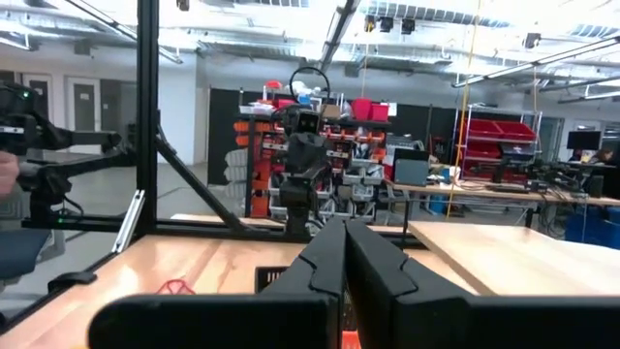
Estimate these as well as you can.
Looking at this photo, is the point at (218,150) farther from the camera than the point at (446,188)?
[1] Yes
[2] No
1
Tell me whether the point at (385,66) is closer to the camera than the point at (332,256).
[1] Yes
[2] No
2
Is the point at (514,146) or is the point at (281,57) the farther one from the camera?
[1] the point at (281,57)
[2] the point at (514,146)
1
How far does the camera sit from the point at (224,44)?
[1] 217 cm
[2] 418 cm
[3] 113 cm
2
